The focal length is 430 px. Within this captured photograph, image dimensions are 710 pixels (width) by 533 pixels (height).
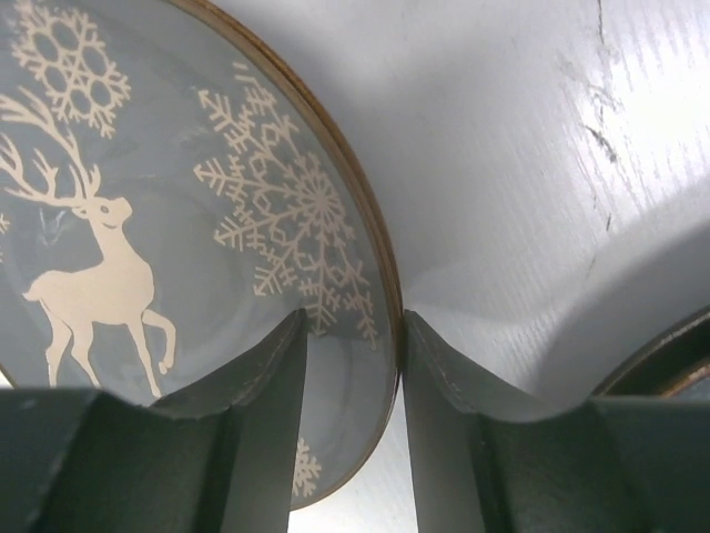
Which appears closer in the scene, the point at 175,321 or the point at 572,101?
the point at 572,101

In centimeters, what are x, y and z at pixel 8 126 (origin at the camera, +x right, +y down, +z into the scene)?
(-13.1, -5.5, 16.2)

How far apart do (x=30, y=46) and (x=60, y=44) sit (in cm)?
1.2

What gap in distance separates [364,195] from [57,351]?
17.5 cm

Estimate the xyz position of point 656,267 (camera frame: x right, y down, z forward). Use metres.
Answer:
(0.092, -0.002, 0.131)

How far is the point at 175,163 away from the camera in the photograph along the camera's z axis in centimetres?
15.2

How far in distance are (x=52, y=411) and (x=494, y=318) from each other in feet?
0.47

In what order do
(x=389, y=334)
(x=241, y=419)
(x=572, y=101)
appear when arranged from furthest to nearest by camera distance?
(x=389, y=334) → (x=572, y=101) → (x=241, y=419)

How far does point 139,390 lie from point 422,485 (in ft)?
0.52

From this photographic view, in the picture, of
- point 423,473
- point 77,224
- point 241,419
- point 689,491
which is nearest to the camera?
point 689,491

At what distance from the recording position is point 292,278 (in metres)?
0.15

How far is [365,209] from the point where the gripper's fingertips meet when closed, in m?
0.04

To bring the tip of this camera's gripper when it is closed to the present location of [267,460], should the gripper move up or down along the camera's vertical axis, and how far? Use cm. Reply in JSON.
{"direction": "down", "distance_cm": 1.9}

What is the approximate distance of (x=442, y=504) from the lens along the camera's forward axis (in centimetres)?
7.6

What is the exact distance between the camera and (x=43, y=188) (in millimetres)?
172

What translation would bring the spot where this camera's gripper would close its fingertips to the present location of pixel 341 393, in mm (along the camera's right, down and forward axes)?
(-4, 28, 14)

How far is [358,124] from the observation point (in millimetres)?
145

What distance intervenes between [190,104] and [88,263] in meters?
0.09

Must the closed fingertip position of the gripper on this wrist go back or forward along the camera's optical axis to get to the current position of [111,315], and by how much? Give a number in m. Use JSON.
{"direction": "forward", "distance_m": 0.042}

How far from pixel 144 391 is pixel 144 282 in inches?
2.31

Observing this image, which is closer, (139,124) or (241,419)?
(241,419)

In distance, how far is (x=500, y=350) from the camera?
0.521ft

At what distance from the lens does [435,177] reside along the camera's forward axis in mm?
143

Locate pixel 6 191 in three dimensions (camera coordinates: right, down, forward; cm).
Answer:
(-14.3, -3.3, 17.4)

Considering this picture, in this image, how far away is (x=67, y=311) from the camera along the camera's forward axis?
0.20m

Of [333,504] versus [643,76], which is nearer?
[643,76]

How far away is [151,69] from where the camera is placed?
13.8 centimetres
